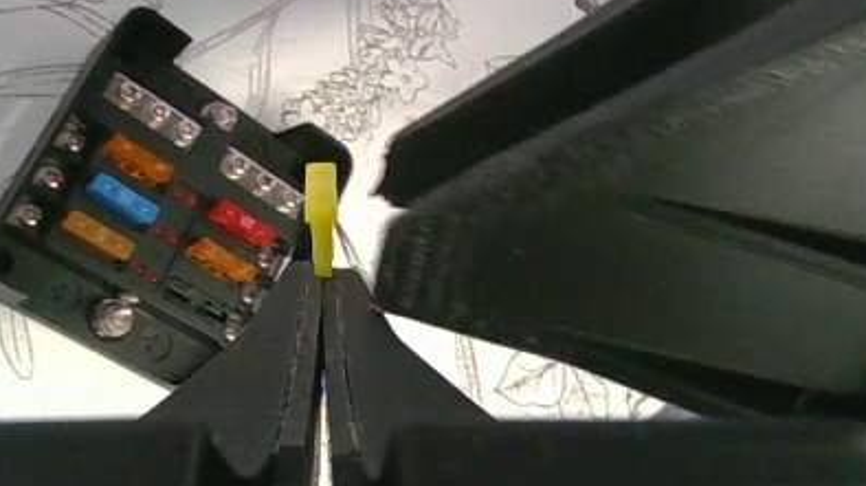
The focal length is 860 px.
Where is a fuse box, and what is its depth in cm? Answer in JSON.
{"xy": [143, 232], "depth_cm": 24.1}
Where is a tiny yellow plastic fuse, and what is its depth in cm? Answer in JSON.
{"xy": [319, 185], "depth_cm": 14.2}
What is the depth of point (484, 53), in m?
0.365
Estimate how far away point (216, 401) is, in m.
0.086
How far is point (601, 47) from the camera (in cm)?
14.8
